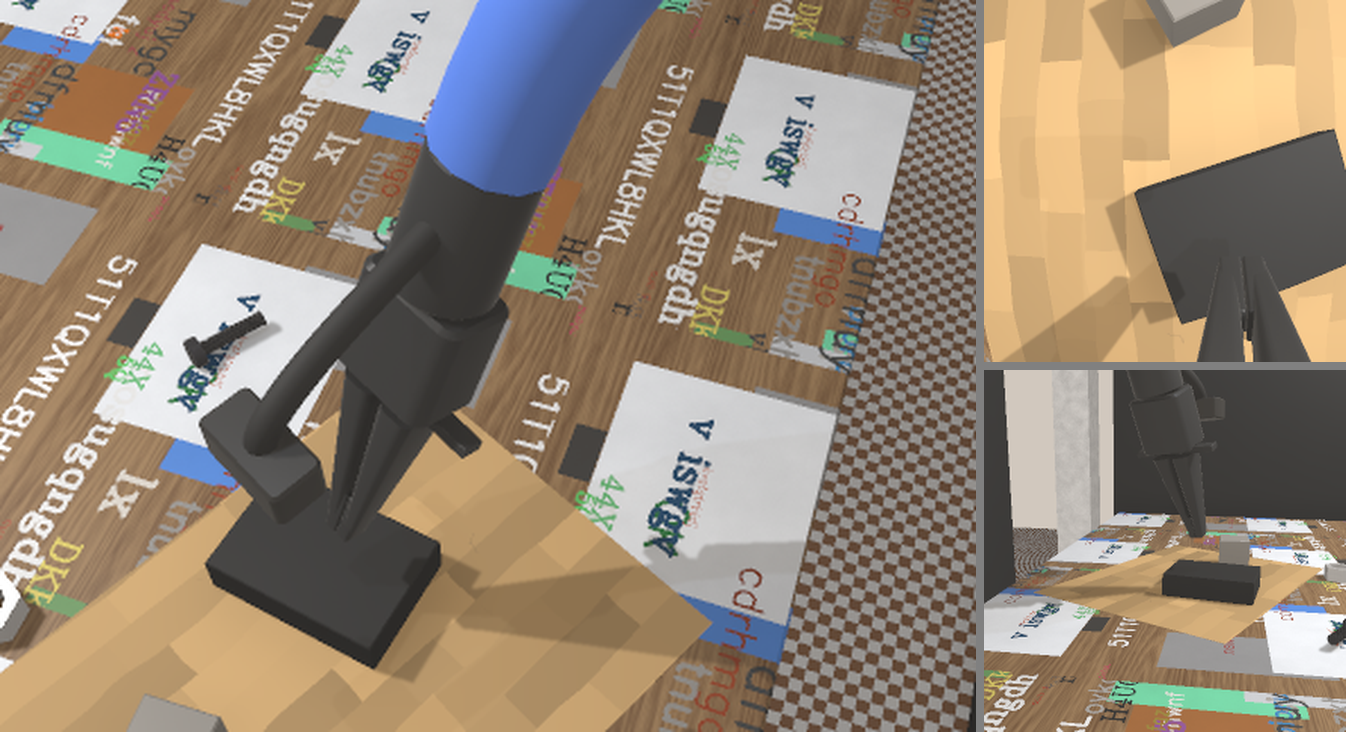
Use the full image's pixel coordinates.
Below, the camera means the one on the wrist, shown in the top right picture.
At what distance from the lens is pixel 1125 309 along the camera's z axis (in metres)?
0.197

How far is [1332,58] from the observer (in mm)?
185

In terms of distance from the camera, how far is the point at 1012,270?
19.7cm

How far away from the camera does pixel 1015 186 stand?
0.194m

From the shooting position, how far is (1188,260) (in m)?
0.168

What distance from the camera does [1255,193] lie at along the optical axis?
16.5 centimetres
